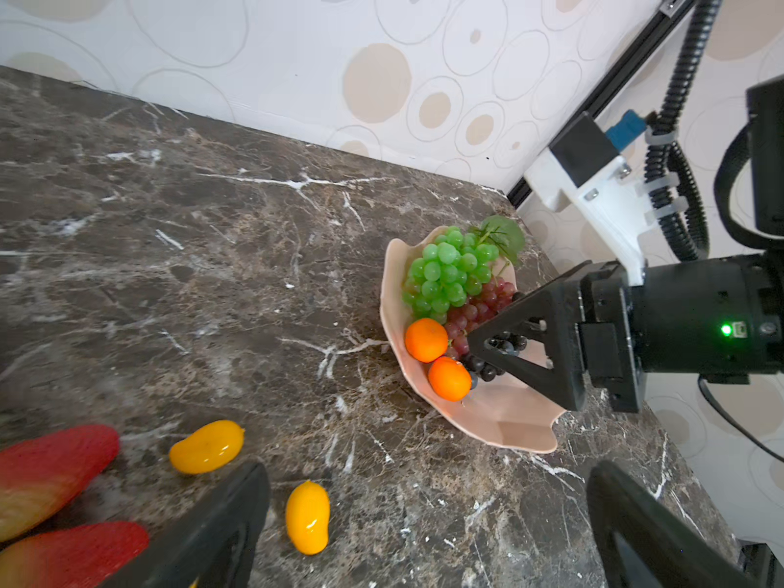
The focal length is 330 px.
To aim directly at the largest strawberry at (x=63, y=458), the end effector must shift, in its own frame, down.
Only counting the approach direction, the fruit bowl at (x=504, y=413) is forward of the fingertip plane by 194 mm.
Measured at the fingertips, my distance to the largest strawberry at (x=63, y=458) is 202 mm.
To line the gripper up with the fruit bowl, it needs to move 84 mm right.
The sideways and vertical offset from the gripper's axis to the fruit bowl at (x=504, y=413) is 84 mm right and 172 mm down.
